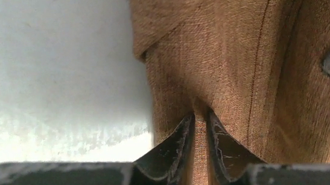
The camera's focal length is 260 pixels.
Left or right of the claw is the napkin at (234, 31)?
right
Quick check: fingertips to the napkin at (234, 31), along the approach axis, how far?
2.0 cm
